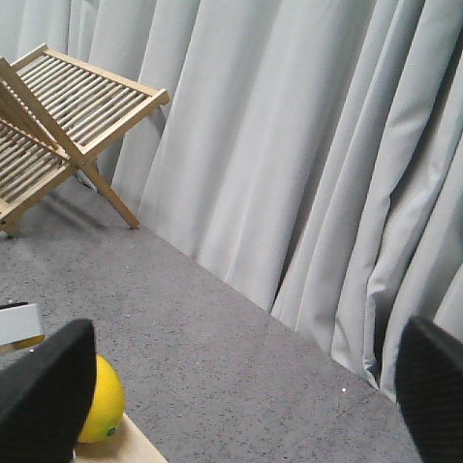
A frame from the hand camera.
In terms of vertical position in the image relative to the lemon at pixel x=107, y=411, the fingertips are further up.
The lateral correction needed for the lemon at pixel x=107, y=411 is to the left.
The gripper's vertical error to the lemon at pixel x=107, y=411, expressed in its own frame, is 20.8 centimeters down.
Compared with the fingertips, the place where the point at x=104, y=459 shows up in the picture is lower.
